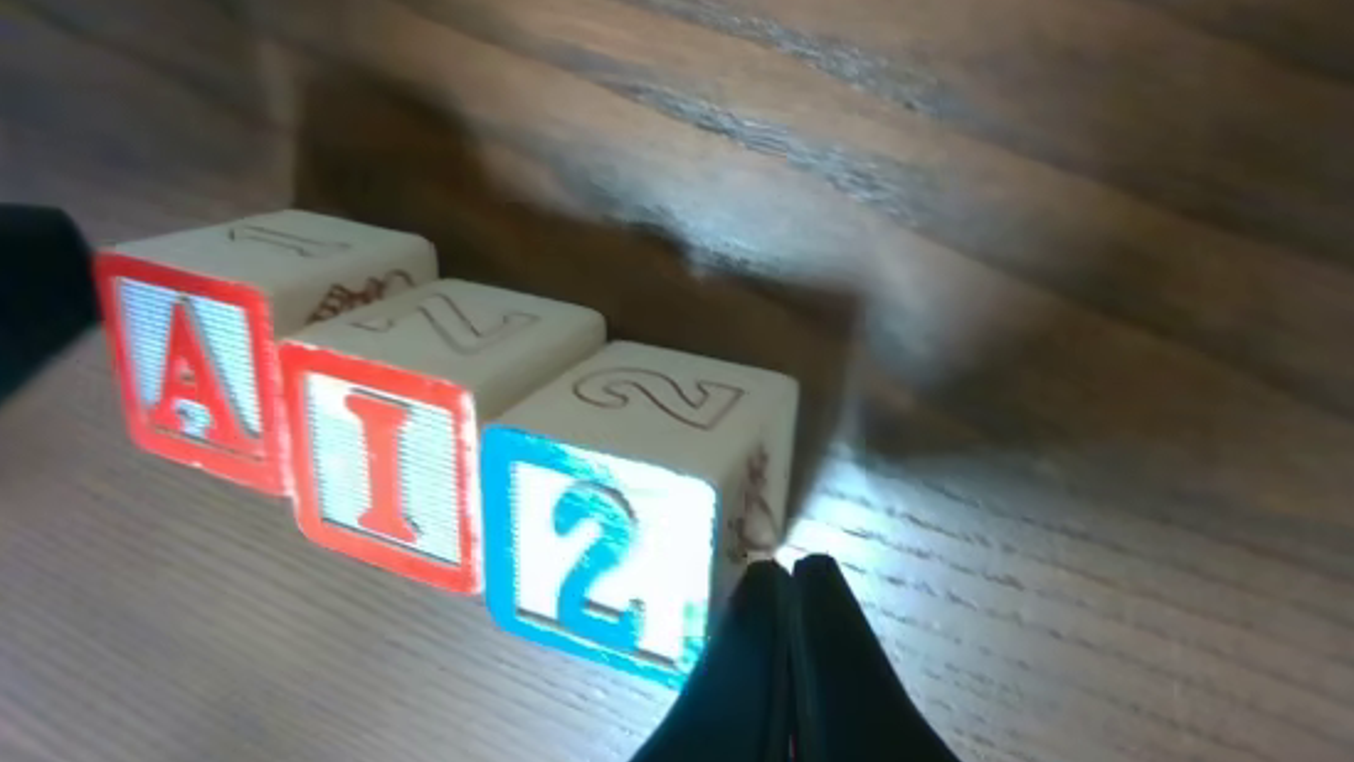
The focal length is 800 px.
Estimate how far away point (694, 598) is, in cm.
9.0
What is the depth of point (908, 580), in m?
0.11
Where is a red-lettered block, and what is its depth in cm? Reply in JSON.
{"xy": [410, 368], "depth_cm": 9.7}
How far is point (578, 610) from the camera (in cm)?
9.6
